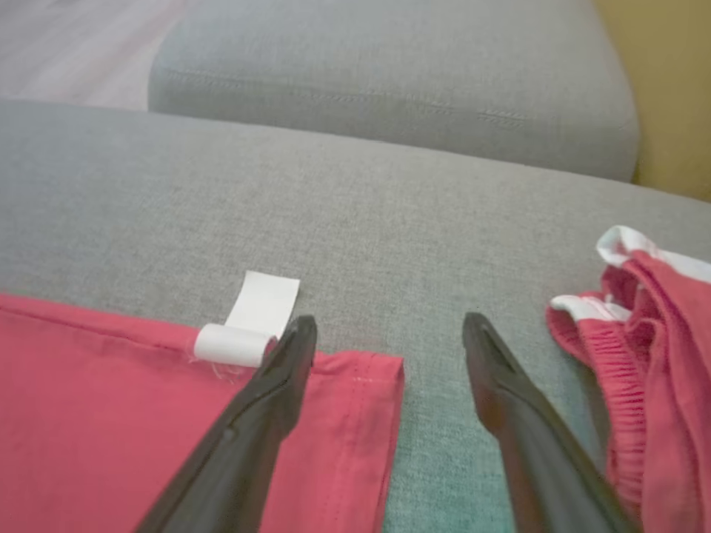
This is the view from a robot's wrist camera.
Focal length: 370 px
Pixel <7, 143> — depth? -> 247mm.
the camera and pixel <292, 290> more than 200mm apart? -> No.
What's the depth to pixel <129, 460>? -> 127mm.
